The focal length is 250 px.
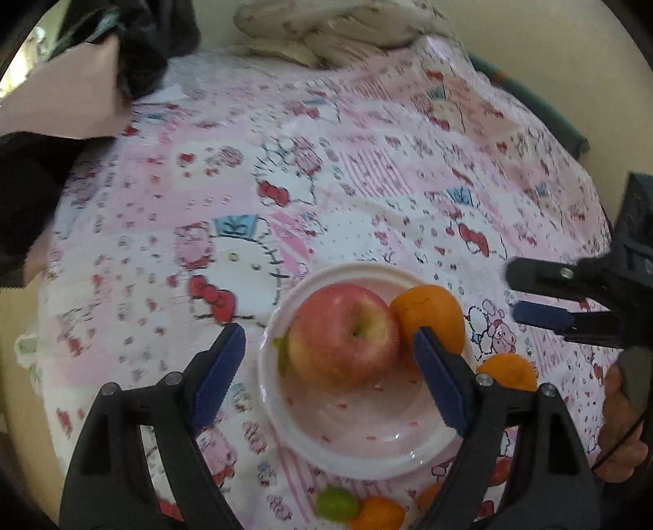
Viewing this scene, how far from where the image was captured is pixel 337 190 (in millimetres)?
323

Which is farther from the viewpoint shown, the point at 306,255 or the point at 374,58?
the point at 374,58

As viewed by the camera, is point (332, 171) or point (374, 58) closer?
point (332, 171)

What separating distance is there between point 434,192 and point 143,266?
15.50 inches

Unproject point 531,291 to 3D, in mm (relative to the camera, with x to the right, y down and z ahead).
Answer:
(109, 16, 102)

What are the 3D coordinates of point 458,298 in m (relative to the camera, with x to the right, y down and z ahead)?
(0.156, 0.044, 0.271)

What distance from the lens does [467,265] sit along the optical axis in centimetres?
29.0

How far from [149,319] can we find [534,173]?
74.7 centimetres

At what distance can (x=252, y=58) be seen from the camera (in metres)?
0.668

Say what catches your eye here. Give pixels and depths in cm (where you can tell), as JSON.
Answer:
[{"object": "green grape", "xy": [336, 503]}, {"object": "orange", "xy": [428, 316], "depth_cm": 18.1}, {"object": "tabletop", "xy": [367, 171], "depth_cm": 35.3}, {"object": "white bowl", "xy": [359, 448], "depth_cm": 16.6}, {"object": "apple", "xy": [345, 332], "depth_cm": 16.1}]

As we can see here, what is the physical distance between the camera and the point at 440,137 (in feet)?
1.501

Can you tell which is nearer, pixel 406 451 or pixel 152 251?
pixel 406 451

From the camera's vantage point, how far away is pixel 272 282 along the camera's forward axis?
0.237 metres

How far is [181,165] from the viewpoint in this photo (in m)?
0.285

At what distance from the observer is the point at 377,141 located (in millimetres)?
388

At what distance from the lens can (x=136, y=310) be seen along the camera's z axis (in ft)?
0.602

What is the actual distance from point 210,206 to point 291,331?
186mm

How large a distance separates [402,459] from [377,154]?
40.1 cm
